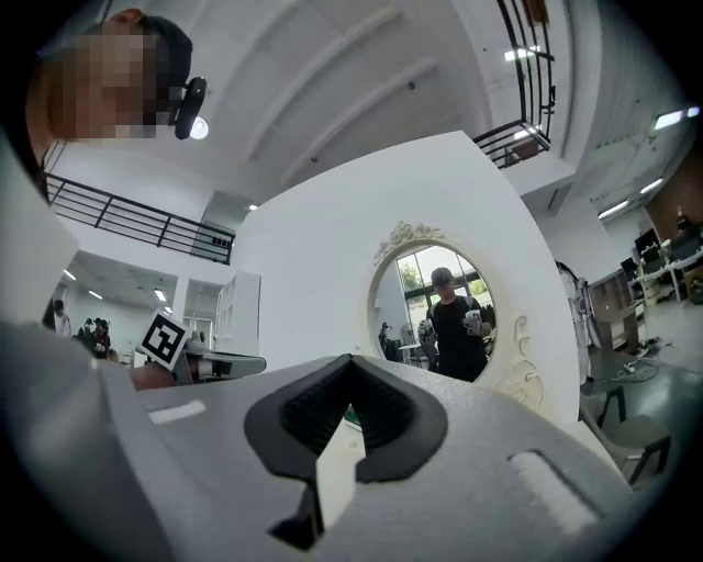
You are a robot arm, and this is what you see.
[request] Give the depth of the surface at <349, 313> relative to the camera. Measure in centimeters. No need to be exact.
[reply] around 72 cm
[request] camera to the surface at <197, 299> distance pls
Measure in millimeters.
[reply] around 3145 mm
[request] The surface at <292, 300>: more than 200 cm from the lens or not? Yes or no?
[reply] no
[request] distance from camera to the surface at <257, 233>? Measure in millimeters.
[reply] around 2038 mm
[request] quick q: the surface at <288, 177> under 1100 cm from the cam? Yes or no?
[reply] yes
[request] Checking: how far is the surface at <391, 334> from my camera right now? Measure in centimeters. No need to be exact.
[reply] around 60 cm
